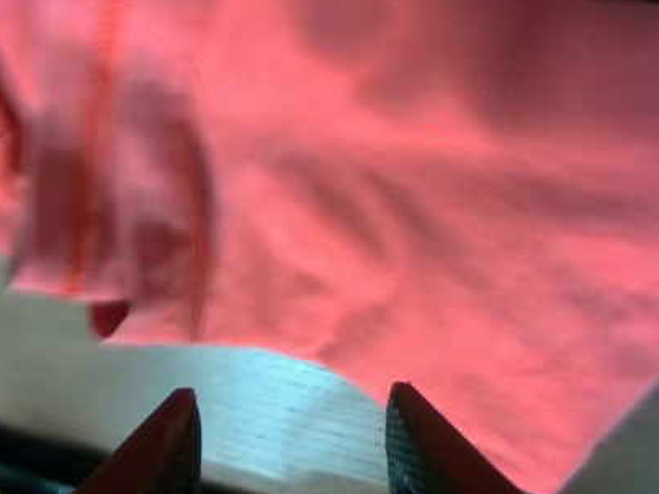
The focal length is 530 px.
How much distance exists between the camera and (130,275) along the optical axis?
7.28 inches

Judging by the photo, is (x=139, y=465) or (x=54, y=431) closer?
(x=139, y=465)

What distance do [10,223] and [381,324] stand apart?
146 millimetres

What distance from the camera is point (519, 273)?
176mm

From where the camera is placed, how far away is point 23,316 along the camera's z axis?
228 mm

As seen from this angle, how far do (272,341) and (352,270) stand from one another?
4.6cm

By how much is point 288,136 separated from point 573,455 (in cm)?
16.3

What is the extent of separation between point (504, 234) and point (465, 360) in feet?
0.170

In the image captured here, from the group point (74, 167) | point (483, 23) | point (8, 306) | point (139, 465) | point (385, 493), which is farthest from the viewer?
point (385, 493)

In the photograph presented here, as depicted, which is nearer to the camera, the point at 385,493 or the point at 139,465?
the point at 139,465

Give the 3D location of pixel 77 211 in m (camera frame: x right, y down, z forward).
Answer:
(-0.088, -0.012, 0.178)

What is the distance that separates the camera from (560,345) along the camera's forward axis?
0.613ft

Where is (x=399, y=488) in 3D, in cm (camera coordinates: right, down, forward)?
(1.1, 3.9, 8.7)

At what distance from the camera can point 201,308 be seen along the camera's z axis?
0.196 meters

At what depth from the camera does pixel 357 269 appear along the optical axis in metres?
0.183

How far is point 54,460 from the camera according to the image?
0.282 m

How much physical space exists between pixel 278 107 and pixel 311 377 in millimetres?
116

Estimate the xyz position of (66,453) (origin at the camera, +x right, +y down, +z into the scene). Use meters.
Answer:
(-0.142, 0.111, 0.277)

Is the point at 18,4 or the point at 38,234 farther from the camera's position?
the point at 38,234

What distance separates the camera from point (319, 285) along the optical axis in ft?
0.622

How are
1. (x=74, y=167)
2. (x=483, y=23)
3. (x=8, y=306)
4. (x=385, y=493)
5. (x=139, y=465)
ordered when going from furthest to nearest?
(x=385, y=493), (x=8, y=306), (x=74, y=167), (x=483, y=23), (x=139, y=465)

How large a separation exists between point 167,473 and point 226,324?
0.133 metres

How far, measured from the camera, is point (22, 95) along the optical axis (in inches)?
6.50
